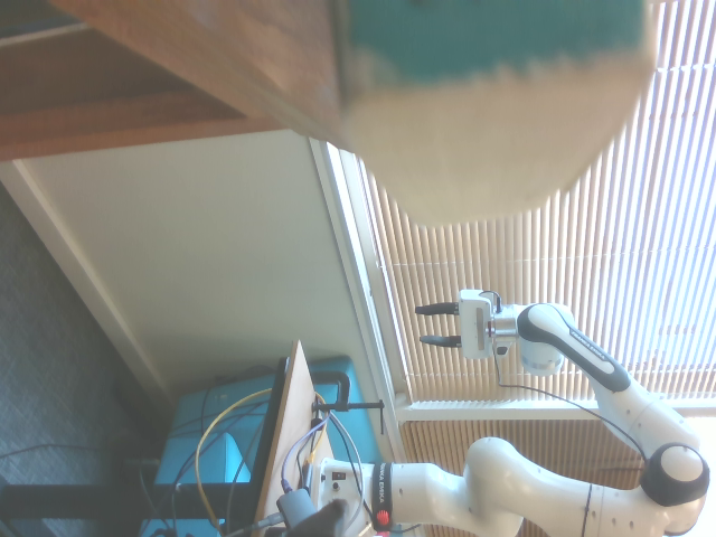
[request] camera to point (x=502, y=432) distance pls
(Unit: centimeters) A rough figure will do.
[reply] ~236 centimeters
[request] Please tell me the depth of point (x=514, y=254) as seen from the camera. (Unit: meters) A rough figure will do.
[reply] ~1.80 meters
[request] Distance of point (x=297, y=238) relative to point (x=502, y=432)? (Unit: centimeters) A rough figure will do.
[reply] ~108 centimeters
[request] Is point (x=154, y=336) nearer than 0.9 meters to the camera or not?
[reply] Nope
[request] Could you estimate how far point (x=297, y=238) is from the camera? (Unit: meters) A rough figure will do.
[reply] ~1.81 meters
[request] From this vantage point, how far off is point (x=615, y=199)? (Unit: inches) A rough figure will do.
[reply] ~64 inches
